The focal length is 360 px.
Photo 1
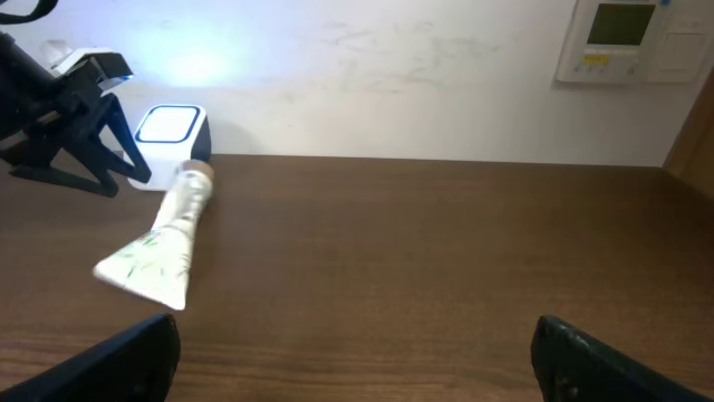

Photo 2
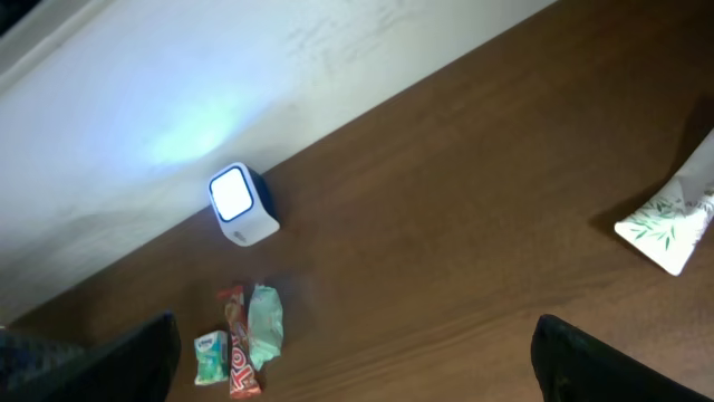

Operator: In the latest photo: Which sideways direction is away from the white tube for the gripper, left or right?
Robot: left
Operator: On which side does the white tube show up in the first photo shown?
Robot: left
